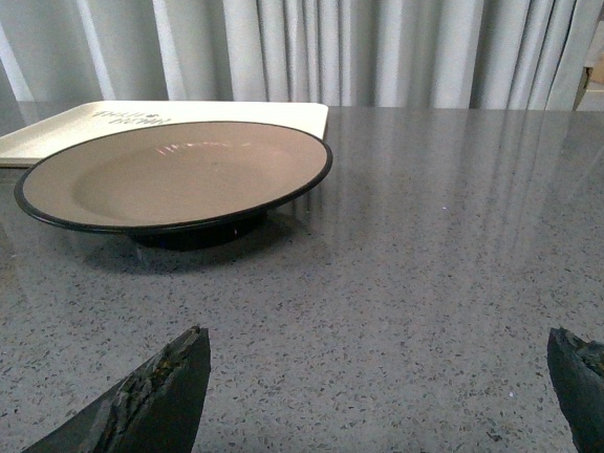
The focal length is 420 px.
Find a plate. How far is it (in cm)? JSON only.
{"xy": [172, 173], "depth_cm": 38.4}
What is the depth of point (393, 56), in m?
0.675
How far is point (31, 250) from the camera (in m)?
0.310
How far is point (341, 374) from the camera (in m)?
0.206
